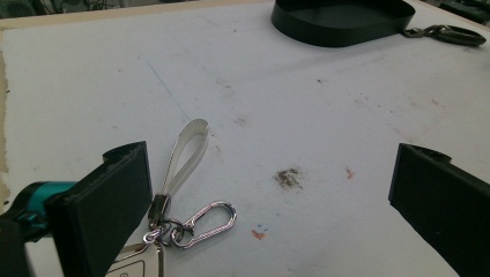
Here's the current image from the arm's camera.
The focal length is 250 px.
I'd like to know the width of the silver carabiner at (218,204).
1.9 cm
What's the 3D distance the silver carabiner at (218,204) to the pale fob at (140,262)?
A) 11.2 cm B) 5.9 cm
B
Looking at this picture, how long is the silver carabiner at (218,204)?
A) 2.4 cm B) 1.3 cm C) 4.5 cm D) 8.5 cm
C
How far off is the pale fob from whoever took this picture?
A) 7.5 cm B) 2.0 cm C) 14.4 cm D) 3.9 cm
C
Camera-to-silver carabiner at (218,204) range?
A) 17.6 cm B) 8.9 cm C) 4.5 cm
A
